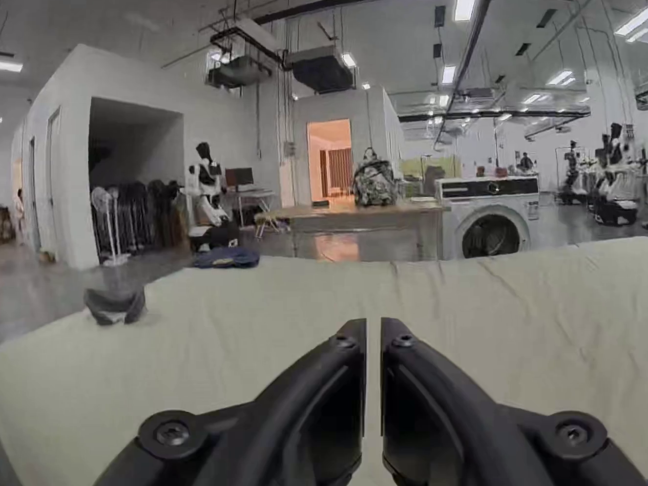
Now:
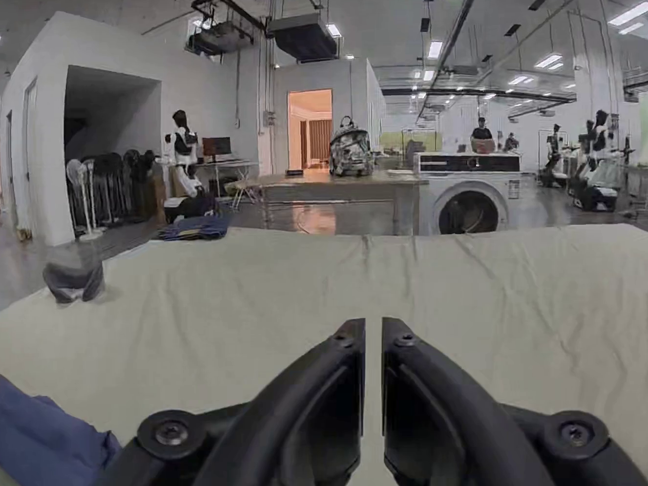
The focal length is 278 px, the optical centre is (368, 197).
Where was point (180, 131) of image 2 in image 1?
[204, 162]
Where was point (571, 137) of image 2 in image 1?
[588, 152]
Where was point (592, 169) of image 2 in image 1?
[610, 183]
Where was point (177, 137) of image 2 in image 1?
[201, 168]
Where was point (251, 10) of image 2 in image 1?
[267, 44]
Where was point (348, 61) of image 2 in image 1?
[365, 90]
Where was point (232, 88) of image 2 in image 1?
[252, 120]
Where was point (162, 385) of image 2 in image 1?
[213, 400]
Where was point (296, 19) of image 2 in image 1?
[312, 52]
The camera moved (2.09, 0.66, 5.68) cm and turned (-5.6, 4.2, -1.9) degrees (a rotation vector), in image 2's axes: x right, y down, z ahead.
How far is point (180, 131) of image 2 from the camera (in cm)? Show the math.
In image 1: (204, 162)
Lens distortion: too large to triangulate
Estimated depth ≈ 313.1 cm
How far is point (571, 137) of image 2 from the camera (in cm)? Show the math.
In image 1: (588, 152)
Lens distortion: too large to triangulate
Estimated depth ≈ 556.0 cm
